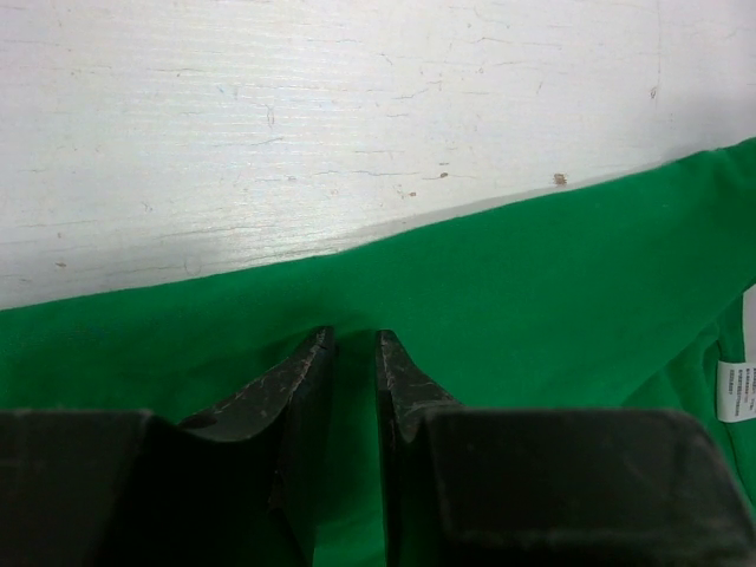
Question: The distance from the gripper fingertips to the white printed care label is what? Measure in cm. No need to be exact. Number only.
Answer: 19

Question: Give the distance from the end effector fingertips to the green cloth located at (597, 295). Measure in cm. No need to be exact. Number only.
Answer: 11

